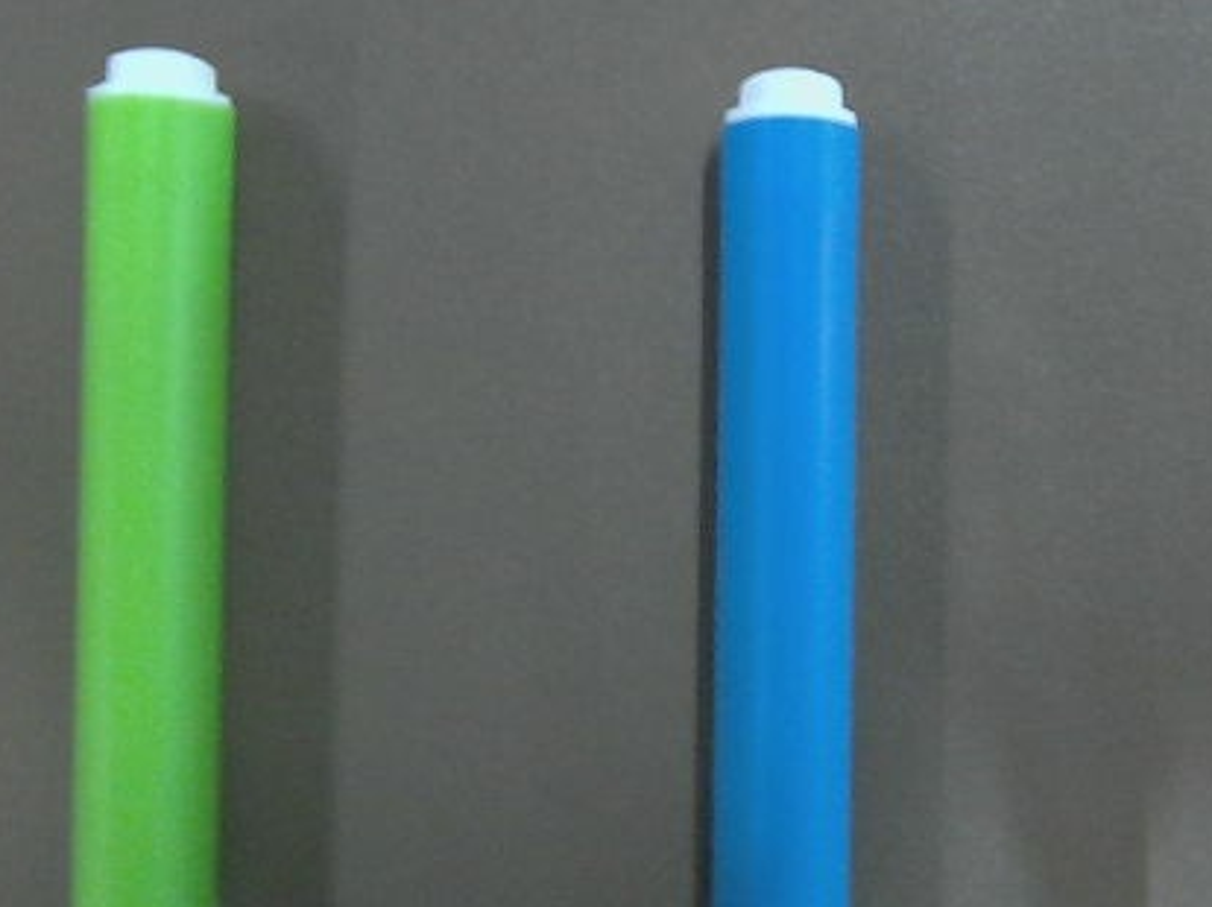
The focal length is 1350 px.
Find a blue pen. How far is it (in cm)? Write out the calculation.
Position in the image: (791, 141)
Opposite edges: (719, 523), (853, 524)
Apparent span = sqrt((853 - 719)^2 + (524 - 523)^2) = 134 px
Actual span ≈ 1.5 cm
Depth = focal length * actual span / apparent span = 1350 * 1.5 / 134 = 15.1 cm
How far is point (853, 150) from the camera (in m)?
0.153
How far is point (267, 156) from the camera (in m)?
0.162
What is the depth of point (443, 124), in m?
0.162
